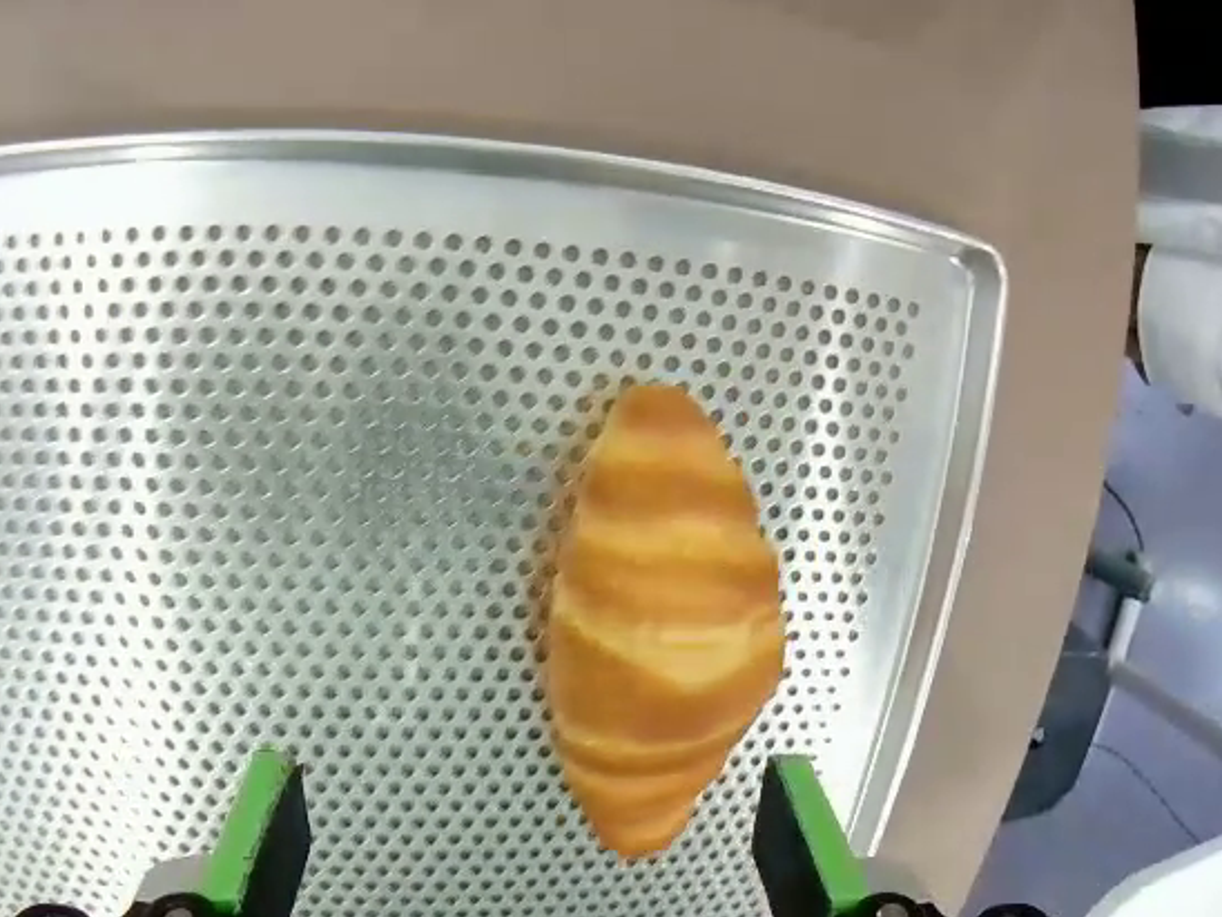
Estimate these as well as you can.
In this image, the depth of the croissant is roughly 7.9 in.
Edge to edge, the croissant spans 2.6 in.
The direct distance between the tray at (152, 440) and the croissant at (661, 616) works out to 5.9 in.
